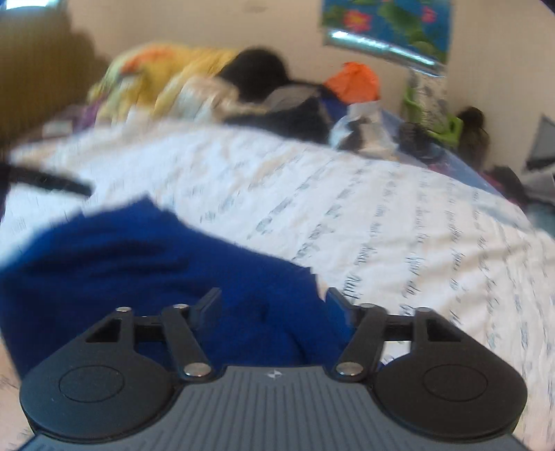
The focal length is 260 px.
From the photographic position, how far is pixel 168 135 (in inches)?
22.75

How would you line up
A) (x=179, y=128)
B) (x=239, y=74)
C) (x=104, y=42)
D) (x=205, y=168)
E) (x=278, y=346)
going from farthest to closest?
(x=104, y=42)
(x=239, y=74)
(x=179, y=128)
(x=205, y=168)
(x=278, y=346)

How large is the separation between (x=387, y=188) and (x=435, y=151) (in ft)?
1.463

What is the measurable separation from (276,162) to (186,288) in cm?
33.9

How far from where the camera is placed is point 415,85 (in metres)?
1.659

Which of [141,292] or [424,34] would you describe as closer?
[141,292]

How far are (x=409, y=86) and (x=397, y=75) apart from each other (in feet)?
0.469

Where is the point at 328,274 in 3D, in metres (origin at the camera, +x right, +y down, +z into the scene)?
(0.056, 0.044, 0.266)

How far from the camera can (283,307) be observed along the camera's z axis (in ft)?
0.690

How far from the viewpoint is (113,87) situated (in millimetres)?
715

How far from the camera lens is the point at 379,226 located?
34.5 centimetres

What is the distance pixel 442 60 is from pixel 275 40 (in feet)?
4.879

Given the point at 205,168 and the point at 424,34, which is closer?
the point at 205,168

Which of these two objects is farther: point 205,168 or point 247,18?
point 247,18

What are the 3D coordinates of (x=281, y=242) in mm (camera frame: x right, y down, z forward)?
(7, 11, 302)

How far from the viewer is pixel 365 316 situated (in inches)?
3.41

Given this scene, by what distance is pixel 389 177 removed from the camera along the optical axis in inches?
19.08

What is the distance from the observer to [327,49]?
5.358 feet

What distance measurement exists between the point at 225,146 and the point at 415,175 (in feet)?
1.381

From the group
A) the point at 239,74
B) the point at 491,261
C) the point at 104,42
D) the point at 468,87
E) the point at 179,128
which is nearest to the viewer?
the point at 491,261

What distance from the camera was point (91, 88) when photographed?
3.927 ft

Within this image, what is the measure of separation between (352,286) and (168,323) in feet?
0.697

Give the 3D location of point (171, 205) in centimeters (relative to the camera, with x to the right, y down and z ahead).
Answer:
(-14.7, -3.8, 34.3)
